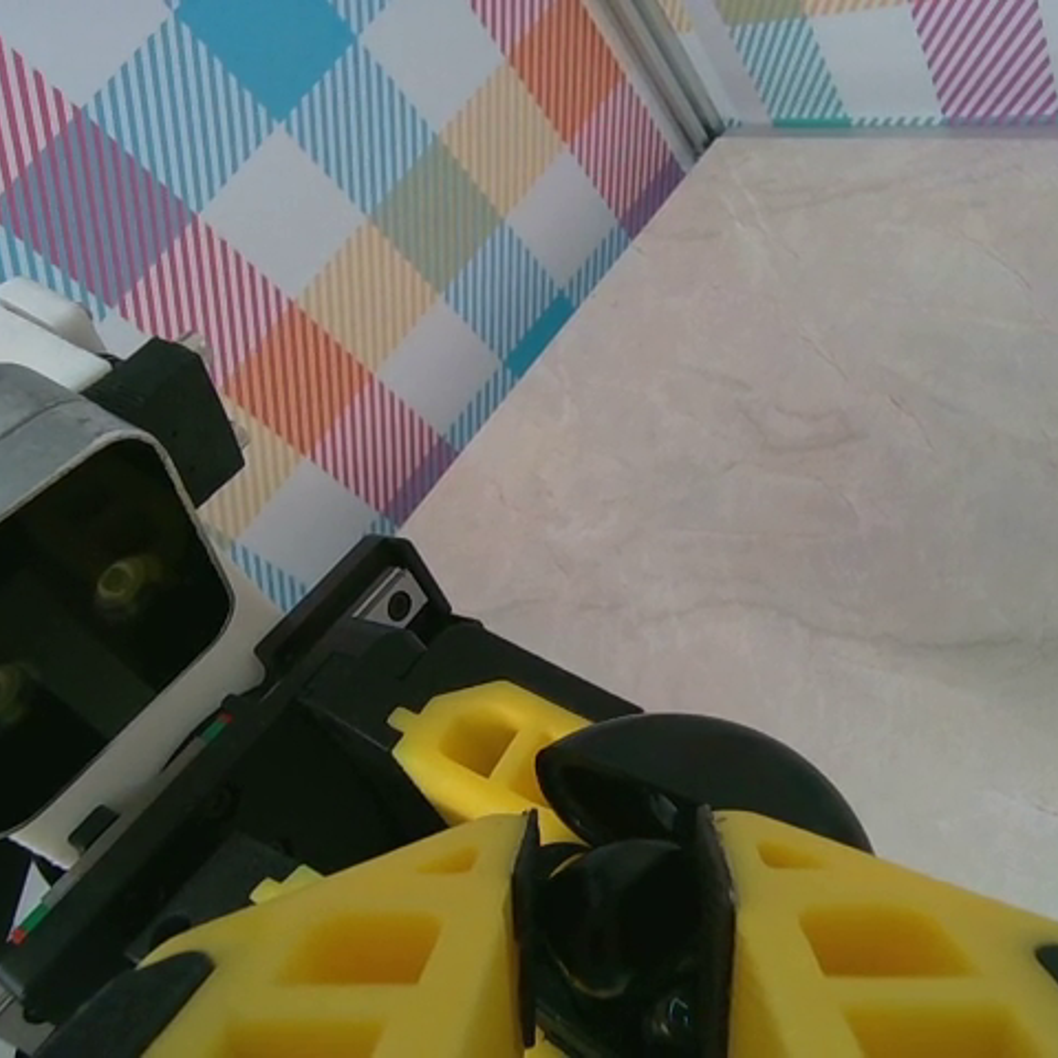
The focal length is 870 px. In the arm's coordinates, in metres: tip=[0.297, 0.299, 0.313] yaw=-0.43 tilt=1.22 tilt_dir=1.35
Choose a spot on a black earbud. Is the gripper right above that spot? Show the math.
Black earbud: pixel (620, 937)
Spot straight below the gripper: (632, 867)
Error right in the picture ≈ -0.002 m
Error up in the picture ≈ -0.007 m
Picture right, in the arm's axes = (cos(yaw), sin(yaw)) = (cos(-0.43), sin(-0.43)) = (0.909, -0.417)
Picture up, in the arm's axes = (-sin(yaw), cos(yaw)) = (0.417, 0.909)
Move = error right * picture right + error up * picture up = -0.002 * (0.909, -0.417) + (-0.007) * (0.417, 0.909) = (-0.005, -0.006) m
Goal = tip + move = (0.297, 0.299) + (-0.005, -0.006) = (0.292, 0.293) m
Length of the move = sqrt((-0.005)^2 + (-0.006)^2) = 0.008 m
Lined up (within 0.02 m)? 0.008 < 0.02, so yes
